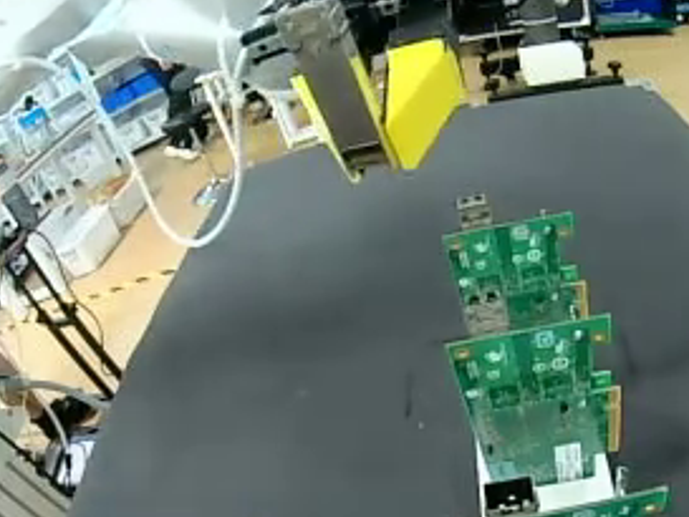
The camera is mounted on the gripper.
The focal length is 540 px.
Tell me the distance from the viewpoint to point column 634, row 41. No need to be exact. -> Point column 634, row 41 is at a depth of 3127 millimetres.
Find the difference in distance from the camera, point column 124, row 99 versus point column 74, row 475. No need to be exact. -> Point column 124, row 99 is farther from the camera than point column 74, row 475 by 3026 millimetres.
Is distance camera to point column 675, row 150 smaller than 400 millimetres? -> nope
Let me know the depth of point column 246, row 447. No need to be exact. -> The distance from the camera to point column 246, row 447 comes out to 399 millimetres.
